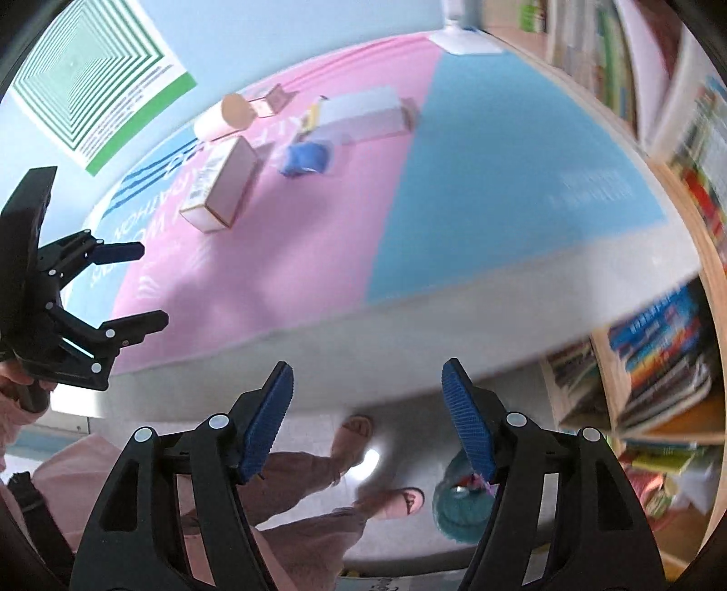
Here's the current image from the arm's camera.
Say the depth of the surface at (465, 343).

About 186 millimetres from the camera.

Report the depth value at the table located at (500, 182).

222 millimetres or so.

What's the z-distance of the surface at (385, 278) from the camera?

The depth is 216 millimetres.

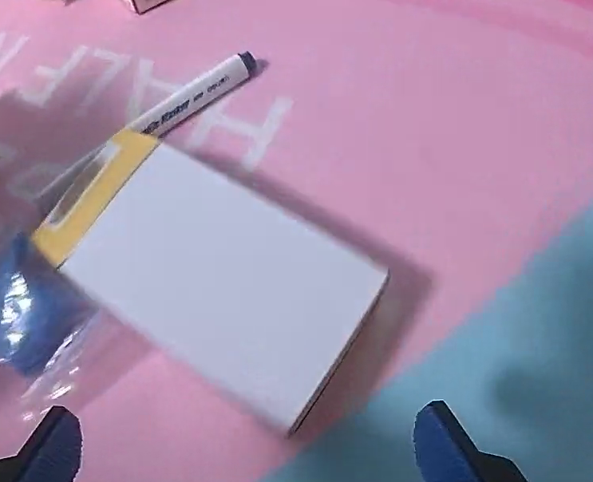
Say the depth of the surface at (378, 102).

About 225 millimetres from the camera.

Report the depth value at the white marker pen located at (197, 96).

220 millimetres or so.

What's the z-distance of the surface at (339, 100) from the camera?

The depth is 226 millimetres.

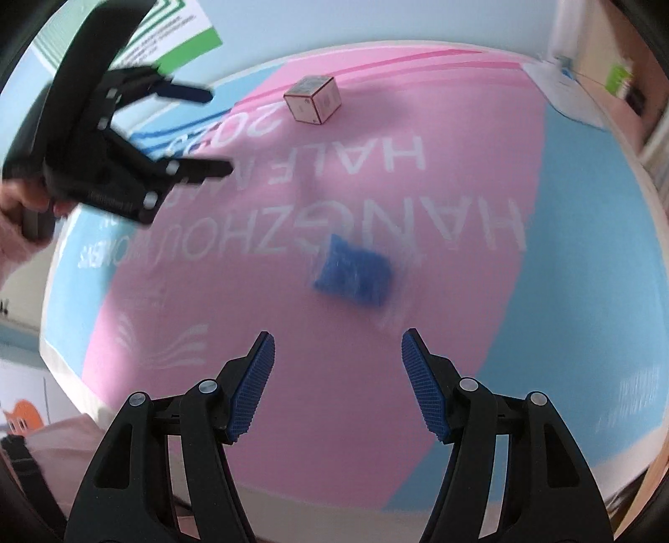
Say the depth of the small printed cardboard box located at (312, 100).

About 218 millimetres from the camera.

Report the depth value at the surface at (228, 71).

372 millimetres or so.

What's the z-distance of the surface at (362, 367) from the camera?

The depth is 164 millimetres.

